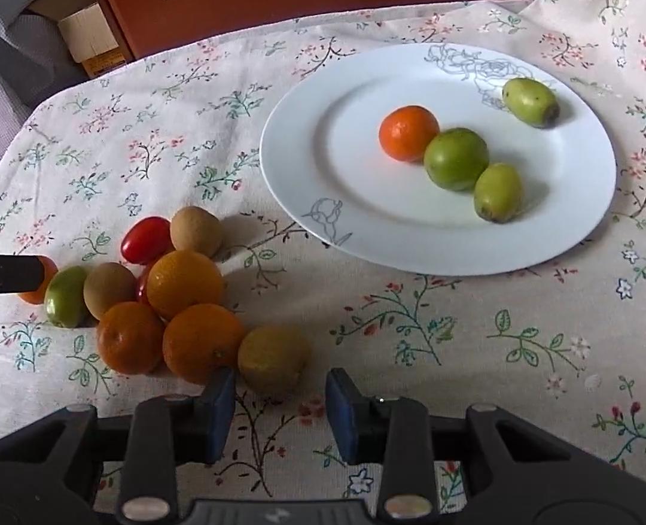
How far off is the white plate at pixel x=343, y=205 from whoever took this picture, in cm? Just the number. 21.7
Determine whether the brownish round fruit at pixel x=272, y=359 is located at a distance greater than 30 centimetres from the camera. No.
Tell me how far it is between the brownish round fruit at pixel x=272, y=359 and the white plate at pixel x=343, y=205. Measure in cm. Just the number. 8.9
Need the closer of the point at x=168, y=70 and the orange at pixel x=204, y=342 to the camera. orange at pixel x=204, y=342
For this image, determine the depth of the point at x=568, y=333. Measure in cm. Just the number. 16.5
How far is the point at x=280, y=270 from where the picture was taken, in cm? Just the number. 21.1
Quick sanity check: the point at x=256, y=82 more than 50 centimetres out from the camera? No.
Checking: how far is the point at x=143, y=126 from my camera right now, in cm? Just the number. 32.5
